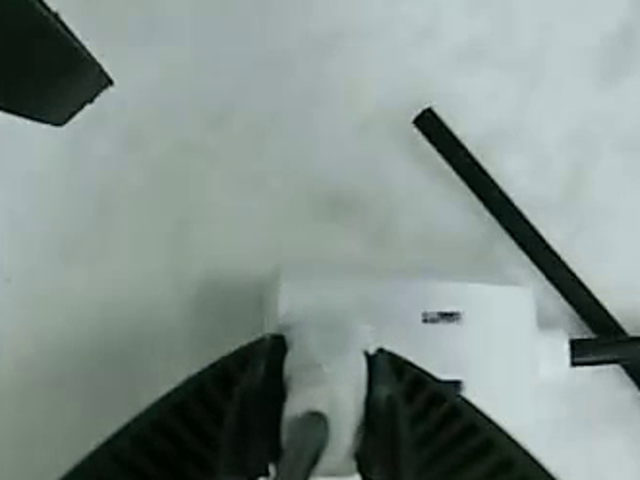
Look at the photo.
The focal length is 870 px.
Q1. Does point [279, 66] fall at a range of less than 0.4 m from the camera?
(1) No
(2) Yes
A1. 2

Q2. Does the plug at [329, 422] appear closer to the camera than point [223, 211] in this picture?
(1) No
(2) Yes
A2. 2

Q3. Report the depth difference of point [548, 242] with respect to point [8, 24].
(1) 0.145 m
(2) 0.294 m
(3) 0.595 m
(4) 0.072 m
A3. 4

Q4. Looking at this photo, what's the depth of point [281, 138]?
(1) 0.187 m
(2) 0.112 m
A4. 1

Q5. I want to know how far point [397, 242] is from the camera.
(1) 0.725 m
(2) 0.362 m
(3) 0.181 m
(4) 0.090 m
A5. 3

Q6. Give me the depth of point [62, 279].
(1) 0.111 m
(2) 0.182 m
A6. 2

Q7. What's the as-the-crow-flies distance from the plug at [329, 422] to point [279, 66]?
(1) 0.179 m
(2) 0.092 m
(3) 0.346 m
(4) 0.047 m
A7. 2

